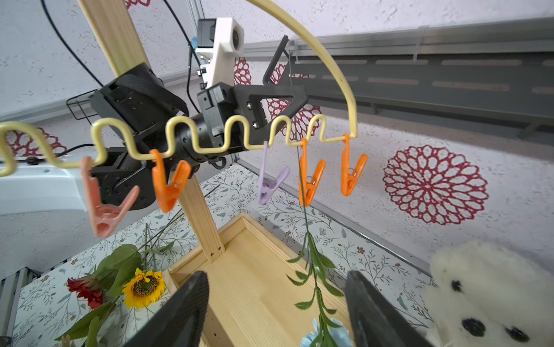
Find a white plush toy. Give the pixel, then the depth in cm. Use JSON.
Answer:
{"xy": [485, 288], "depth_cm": 22.1}

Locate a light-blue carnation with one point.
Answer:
[341,336]

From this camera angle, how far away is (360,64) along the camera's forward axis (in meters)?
0.345

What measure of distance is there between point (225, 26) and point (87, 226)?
79.9 centimetres

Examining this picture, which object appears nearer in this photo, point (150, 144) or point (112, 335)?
point (150, 144)

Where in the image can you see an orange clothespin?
(309,180)

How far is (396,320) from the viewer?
2.58 inches

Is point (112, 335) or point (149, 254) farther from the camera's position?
point (149, 254)

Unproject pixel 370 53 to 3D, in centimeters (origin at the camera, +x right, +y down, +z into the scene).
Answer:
(15.7, -18.9, 33.1)

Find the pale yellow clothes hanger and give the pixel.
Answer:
(339,71)

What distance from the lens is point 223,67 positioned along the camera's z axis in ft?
0.755

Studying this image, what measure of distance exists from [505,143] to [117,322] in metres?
0.788

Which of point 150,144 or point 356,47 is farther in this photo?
point 356,47

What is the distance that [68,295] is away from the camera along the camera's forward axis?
0.503 m

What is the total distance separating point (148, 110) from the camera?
214 millimetres

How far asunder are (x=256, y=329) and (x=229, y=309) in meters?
0.072

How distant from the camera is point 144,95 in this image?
0.676ft

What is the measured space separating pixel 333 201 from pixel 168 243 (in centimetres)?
51.5

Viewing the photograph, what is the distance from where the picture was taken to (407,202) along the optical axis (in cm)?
44.7

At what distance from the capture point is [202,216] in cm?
44.6

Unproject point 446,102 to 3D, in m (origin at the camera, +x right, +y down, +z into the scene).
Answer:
(0.212, -0.083, 0.247)
